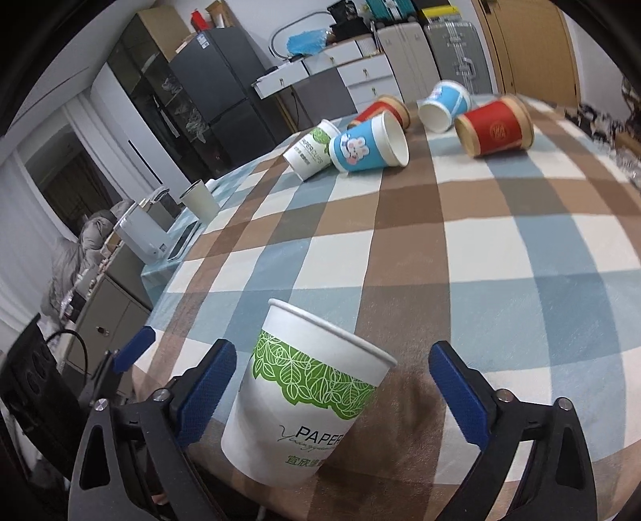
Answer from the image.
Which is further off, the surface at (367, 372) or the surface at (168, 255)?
The surface at (168, 255)
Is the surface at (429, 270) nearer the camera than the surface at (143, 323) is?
Yes
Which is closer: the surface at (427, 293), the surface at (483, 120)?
The surface at (427, 293)
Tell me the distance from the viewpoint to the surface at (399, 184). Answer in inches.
10.0 inches
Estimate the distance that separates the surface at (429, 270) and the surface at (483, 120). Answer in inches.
7.6 inches
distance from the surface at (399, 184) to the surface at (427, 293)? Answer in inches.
5.9 inches
